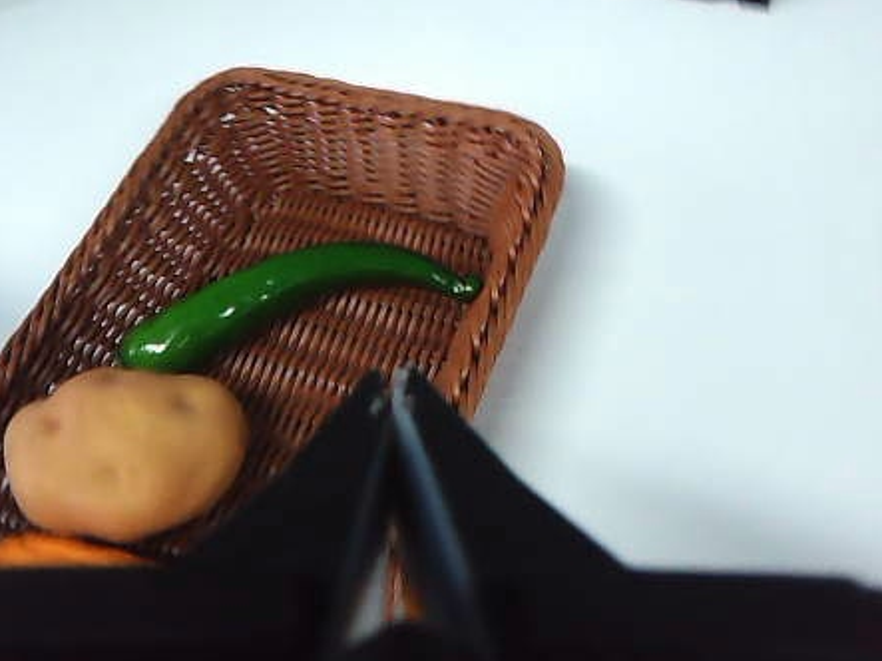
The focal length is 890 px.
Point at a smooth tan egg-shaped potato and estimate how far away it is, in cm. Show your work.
Location: (128, 452)
Opposite edges: (4, 446), (240, 465)
Apparent size = √((240 − 4)² + (465 − 446)²) = 237 px
Actual size ≈ 9.1 cm
Distance = focal length × actual size / apparent size = 890 × 9.1 / 237 = 34.2 cm
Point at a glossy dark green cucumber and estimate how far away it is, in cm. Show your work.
Location: (176, 341)
Opposite edges: (122, 343), (434, 261)
Apparent size = √((434 − 122)² + (343 − 261)²) = 323 px
Actual size ≈ 14.1 cm
Distance = focal length × actual size / apparent size = 890 × 14.1 / 323 = 38.9 cm
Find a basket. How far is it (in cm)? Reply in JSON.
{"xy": [269, 162], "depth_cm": 46.5}
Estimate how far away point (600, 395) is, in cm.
38.6
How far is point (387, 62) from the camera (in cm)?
53.1
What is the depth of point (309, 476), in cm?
9.5
